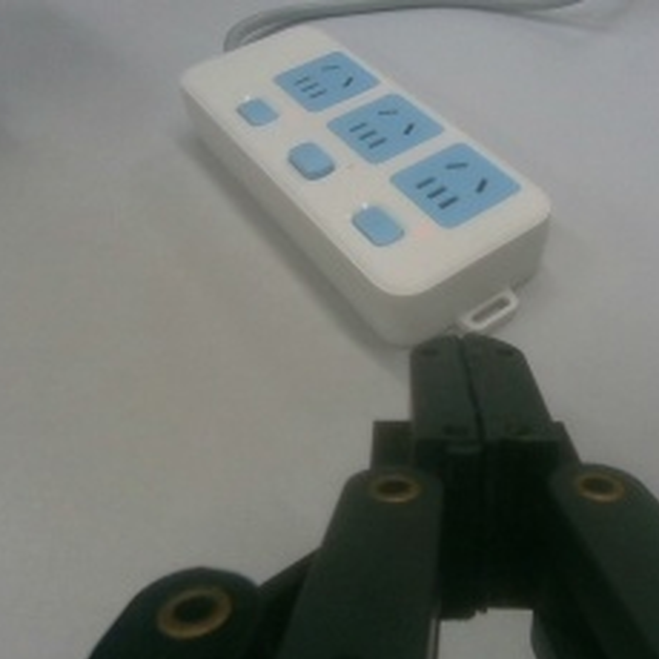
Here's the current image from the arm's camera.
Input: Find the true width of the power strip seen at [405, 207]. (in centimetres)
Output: ~7.4cm.
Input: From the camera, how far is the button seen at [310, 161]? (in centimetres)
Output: ~22.5cm.
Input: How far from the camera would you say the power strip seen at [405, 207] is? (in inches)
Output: ~8.3in.
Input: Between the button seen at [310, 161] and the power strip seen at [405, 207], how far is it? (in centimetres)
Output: ~4.1cm.
